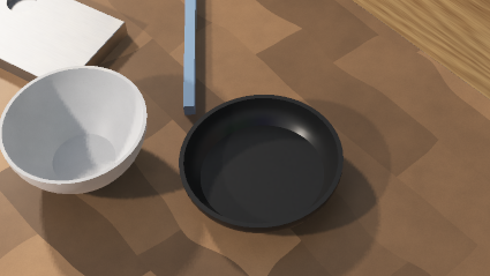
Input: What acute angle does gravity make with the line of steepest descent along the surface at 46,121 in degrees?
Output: roughly 39 deg
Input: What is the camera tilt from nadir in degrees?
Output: roughly 38 deg
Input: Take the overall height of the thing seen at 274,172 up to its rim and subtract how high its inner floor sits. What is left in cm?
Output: roughly 1.9 cm
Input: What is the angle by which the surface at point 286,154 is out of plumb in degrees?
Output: roughly 90 deg
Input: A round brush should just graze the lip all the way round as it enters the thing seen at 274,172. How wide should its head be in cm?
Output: roughly 10.7 cm
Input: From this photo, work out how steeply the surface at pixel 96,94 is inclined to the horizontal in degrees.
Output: roughly 60 deg
